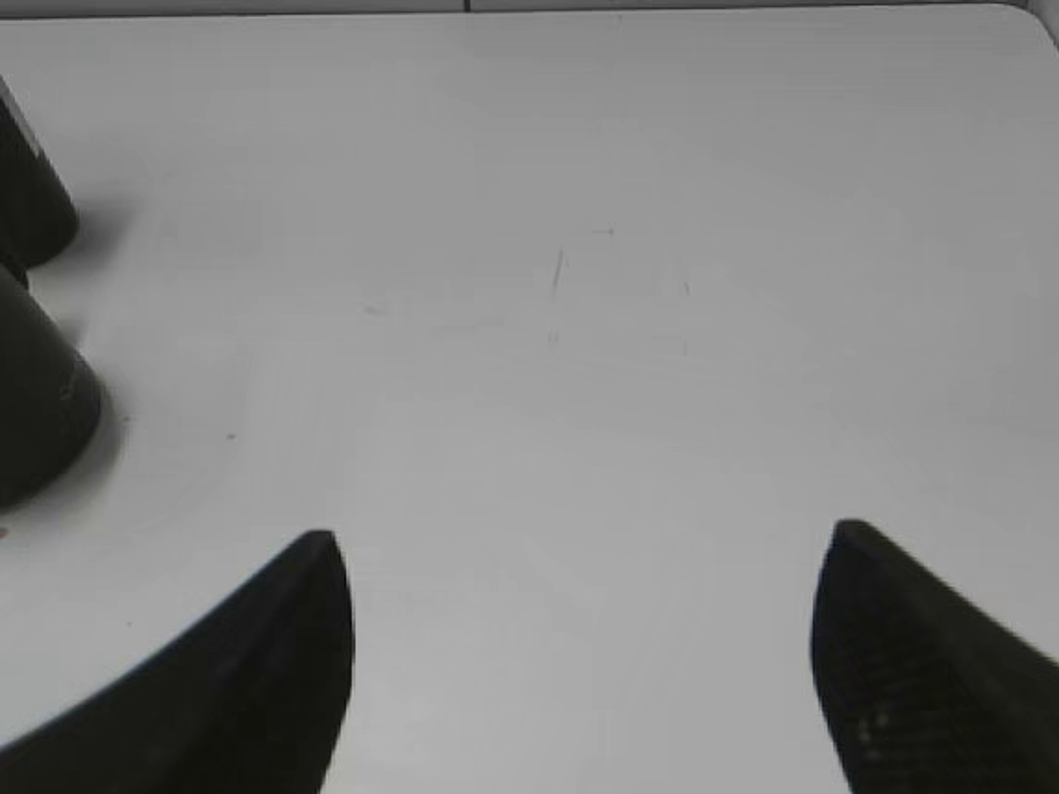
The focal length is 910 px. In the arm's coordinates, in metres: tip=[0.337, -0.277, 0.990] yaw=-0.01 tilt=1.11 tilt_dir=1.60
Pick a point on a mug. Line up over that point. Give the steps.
Mug: at (34, 389)
Going straight down, the gripper lands: below the image
Offset right in the image ~ -0.224 m
Offset up in the image ~ 0.182 m
Image right, in the arm's axes = (cos(yaw), sin(yaw)) = (cos(-0.01), sin(-0.01)) = (1.000, -0.010)
Image up, in the arm's axes = (-sin(yaw), cos(yaw)) = (0.010, 1.000)
Move = offset right * image right + offset up * image up = -0.224 * (1.000, -0.010) + 0.182 * (0.010, 1.000) = (-0.222, 0.184) m
Goal = tip + move = (0.337, -0.277) + (-0.222, 0.184) = (0.115, -0.093) m
Distance to move = sqrt((-0.222)**2 + 0.184**2) = 0.288 m
Already lined up (within 0.02 m)? 0.288 >= 0.02, so no
